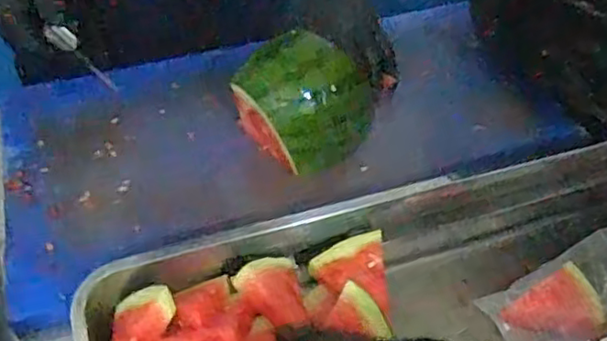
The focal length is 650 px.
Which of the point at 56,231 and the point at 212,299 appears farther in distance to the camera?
the point at 56,231

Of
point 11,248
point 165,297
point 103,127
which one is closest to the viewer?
point 165,297

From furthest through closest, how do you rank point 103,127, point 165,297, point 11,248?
point 103,127 → point 11,248 → point 165,297

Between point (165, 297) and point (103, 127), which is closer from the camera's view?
point (165, 297)

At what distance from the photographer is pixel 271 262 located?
561 millimetres

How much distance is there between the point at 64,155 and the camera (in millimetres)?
668

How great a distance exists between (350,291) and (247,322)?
0.089m

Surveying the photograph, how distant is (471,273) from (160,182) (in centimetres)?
32.0

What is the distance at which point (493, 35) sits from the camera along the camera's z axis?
0.762m

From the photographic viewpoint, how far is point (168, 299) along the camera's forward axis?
20.50 inches

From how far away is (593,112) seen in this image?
0.698 m

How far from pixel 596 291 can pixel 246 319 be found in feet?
0.993

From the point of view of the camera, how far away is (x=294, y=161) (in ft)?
2.112

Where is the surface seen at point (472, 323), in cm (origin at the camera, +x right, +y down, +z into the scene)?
(14.9, 13.4, 57.1)

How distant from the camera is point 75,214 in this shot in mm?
626

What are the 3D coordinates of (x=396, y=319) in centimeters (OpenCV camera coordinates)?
(8.5, 13.6, 59.3)

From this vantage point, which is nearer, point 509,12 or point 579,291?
point 579,291

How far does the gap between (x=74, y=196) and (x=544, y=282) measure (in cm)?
44.7

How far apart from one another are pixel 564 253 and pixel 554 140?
15.5cm

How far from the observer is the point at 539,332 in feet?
1.767

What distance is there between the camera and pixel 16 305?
572mm

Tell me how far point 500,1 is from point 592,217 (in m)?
0.278

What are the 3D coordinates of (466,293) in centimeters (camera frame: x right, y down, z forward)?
(15.1, 11.4, 60.3)
